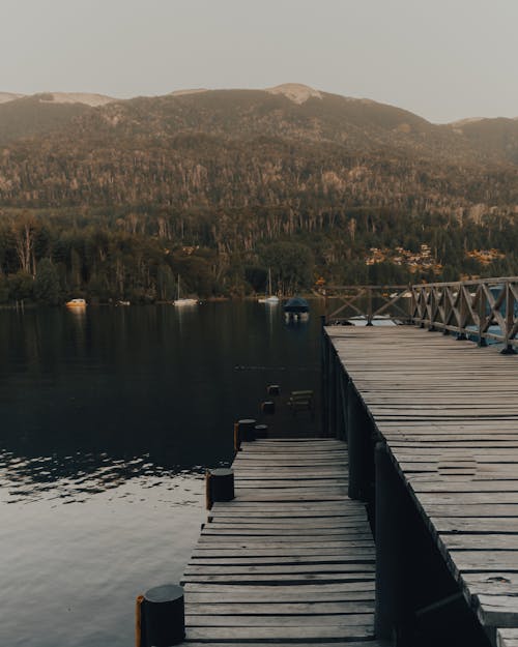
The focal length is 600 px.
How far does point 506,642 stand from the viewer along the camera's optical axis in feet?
9.11

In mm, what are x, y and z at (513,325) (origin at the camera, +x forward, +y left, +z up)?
(13445, -5682, -46)

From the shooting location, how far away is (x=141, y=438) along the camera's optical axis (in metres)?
28.0

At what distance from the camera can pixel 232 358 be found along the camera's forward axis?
53.5 meters

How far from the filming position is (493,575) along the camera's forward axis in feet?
11.0

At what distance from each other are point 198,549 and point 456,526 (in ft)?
17.3

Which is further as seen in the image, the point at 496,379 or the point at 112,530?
the point at 112,530

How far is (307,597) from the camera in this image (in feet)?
22.8

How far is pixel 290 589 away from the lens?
7.26m

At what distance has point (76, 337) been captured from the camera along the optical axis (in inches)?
2881

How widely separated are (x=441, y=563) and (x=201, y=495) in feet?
38.0

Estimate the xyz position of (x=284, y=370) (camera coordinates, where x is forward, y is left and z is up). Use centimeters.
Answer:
(4634, -195, -359)

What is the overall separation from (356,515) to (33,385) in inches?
1437

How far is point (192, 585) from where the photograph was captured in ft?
24.0

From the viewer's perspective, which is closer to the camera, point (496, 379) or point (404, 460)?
point (404, 460)

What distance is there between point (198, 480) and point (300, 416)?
10411mm

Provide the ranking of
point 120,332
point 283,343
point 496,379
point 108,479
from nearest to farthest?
point 496,379, point 108,479, point 283,343, point 120,332

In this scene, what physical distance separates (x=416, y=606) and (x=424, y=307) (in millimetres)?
15571

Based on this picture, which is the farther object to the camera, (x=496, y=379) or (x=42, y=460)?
(x=42, y=460)

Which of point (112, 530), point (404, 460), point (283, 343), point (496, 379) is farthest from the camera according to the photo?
point (283, 343)

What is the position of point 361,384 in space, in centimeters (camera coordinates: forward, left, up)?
(1023, -174, -104)

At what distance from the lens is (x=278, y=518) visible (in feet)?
32.2

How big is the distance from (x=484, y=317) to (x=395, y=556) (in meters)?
10.8
